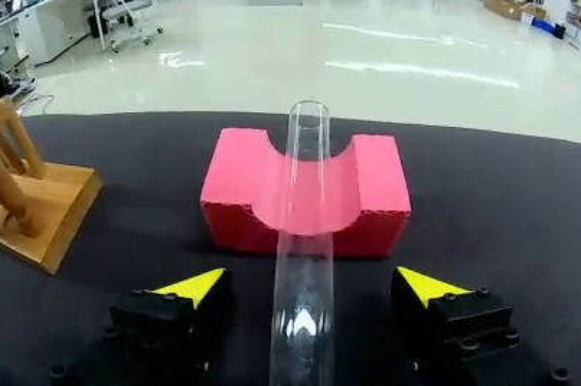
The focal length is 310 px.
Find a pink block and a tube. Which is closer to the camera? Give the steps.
Pink block: pixel (365, 213), depth ~ 11.1 cm
Tube: pixel (302, 311), depth ~ 8.8 cm
Comparison: 8.8 < 11.1
Answer: tube
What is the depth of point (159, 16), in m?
3.051
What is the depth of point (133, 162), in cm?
16.9
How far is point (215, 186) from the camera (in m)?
0.111
